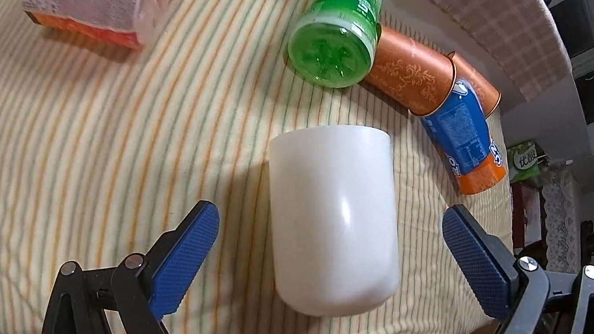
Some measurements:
camera proximity the green bottle located at 336,36 vs the cup located at 331,176: the cup
the cup located at 331,176 grip opening: 6.4 centimeters
